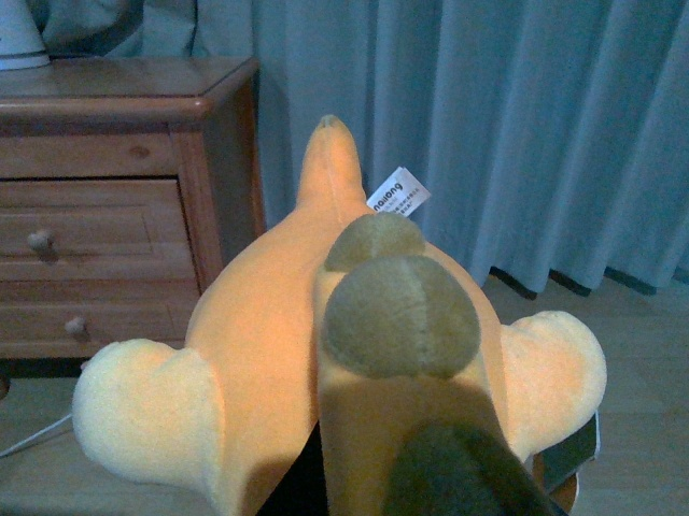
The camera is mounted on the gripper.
**Estimate how far from the lens the spot at (592, 167) is. Reply in plain English.**
The distance from the camera to the spot at (592, 167) comes out to 33.0 in.

**Which of the spot at (481, 103) or the nightstand at (109, 215) is the shorter distance from the camera? Reply in plain English.**
From the camera's viewpoint, the closer of the spot at (481, 103) and the nightstand at (109, 215) is the nightstand at (109, 215).

**Could you figure out which of the spot at (222, 402) and the spot at (521, 256) is farther away? Reply in plain English.**
Between the spot at (222, 402) and the spot at (521, 256), the more distant from the lens is the spot at (521, 256).

**Depth-wise, the spot at (680, 280) or the spot at (54, 294): which comes first? Reply in plain English.**
In the comparison between the spot at (680, 280) and the spot at (54, 294), the closer to the camera is the spot at (54, 294).

**Between the spot at (222, 402) and the nightstand at (109, 215), what's the distance? Reply in plain English.**
A straight line from the spot at (222, 402) to the nightstand at (109, 215) would be 19.9 in long.

**How far does the camera sit from the spot at (627, 204)? Reply in plain English.**
The distance from the camera to the spot at (627, 204) comes out to 34.6 in.

**In the actual world, the spot at (521, 256) is how far from the spot at (54, 294)? Reply in plain English.**
The straight-line distance between the spot at (521, 256) and the spot at (54, 294) is 33.6 in.

